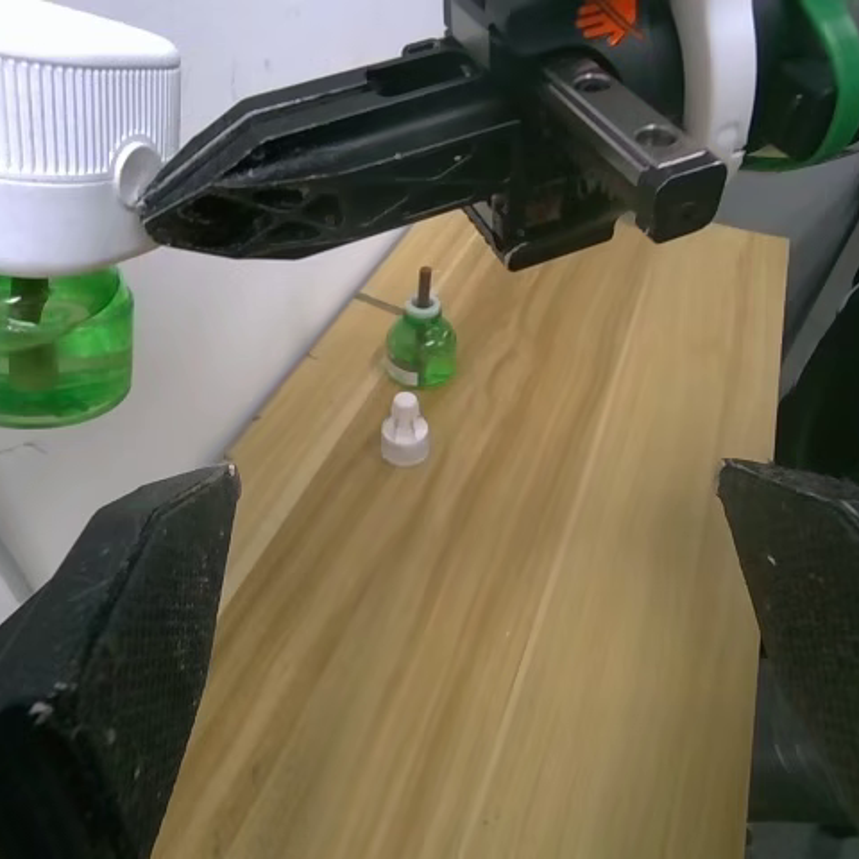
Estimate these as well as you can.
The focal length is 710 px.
Question: In this image, is the white cap narrower than 0.5 inches? Yes or no?
Answer: No

Question: Tell me the distance from the viewpoint to the green liquid bottle.
Answer: Approximately 5.5 inches

Question: What's the camera's distance to the white cap?
Answer: Approximately 15.1 inches

